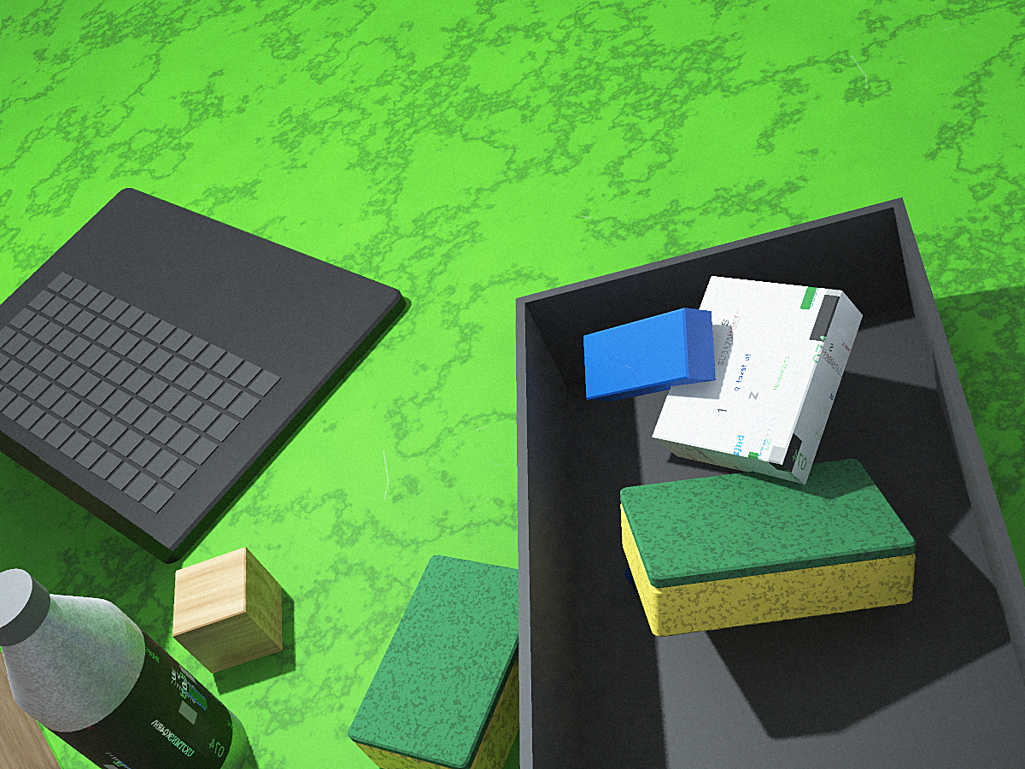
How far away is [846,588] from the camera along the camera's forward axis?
0.545 m

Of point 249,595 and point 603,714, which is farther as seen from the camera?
point 249,595

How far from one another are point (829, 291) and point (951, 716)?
0.189m

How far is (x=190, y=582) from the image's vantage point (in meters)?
0.683

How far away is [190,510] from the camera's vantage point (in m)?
0.761

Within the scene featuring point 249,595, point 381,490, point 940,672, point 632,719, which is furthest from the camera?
point 381,490

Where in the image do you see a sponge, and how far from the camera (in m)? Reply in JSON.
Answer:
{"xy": [448, 673], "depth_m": 0.600}

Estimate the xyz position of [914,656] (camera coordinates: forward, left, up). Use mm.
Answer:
(561, -173, -117)

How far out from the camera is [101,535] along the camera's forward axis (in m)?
0.792

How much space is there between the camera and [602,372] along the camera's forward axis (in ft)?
2.106

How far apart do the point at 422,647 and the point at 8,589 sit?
18.5 cm

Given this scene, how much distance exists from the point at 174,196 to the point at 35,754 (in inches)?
39.28

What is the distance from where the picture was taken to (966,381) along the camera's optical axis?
2.119 ft

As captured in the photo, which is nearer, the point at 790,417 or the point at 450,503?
the point at 790,417

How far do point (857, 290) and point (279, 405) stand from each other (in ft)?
1.134

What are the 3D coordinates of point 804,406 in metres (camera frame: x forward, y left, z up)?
(0.574, -0.128, -0.010)

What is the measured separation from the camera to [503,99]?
0.937m

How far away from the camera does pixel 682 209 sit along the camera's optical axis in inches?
31.39

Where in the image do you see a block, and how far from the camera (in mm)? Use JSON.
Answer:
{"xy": [650, 355], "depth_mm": 613}
